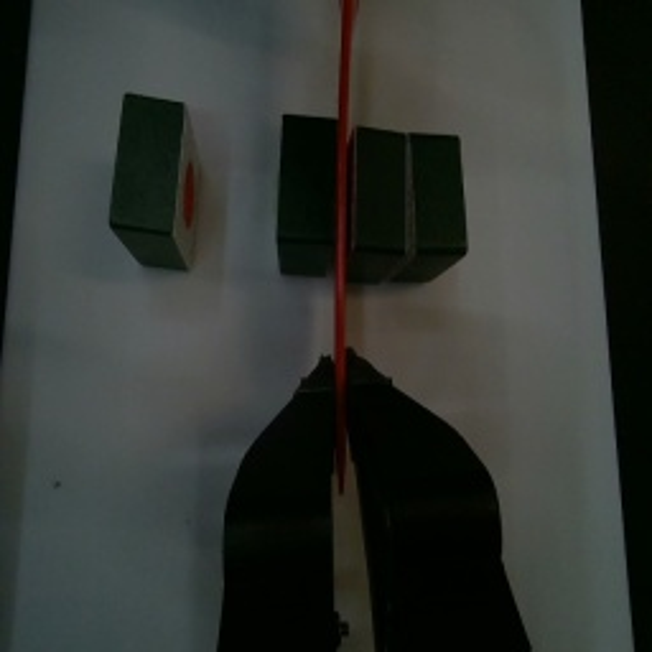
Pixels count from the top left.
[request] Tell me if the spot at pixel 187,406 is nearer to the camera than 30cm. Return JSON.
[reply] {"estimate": true}
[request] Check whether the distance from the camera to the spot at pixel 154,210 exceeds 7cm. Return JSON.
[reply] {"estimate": true}
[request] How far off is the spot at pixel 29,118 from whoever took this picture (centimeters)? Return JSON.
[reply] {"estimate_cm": 15.3}
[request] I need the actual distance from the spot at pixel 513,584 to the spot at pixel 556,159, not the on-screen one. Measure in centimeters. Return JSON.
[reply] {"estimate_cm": 14.2}
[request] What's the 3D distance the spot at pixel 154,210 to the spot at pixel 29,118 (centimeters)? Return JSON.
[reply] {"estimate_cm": 8.1}
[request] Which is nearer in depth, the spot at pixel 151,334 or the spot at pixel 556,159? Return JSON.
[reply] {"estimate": "spot at pixel 151,334"}
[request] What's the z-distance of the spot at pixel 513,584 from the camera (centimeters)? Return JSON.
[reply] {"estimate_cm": 15.6}
